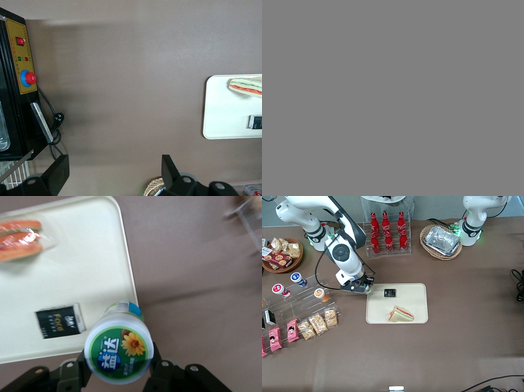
- What's the z-distance of the green gum located at x=119, y=353 from the camera? (in centimeters) No need to be exact. Digits only.
= 12
- In this photo, does the packet located at x=59, y=321 lie less than 70 cm from the point the shot was taken from?
= yep
- What depth would a depth sensor at the camera report for the sandwich located at x=20, y=239? (in centimeters) No need to be exact. Digits only.
= 25
- How far away from the viewer does the point at x=200, y=362 sit? (in centimeters) No need to be exact. Digits only.
= 32
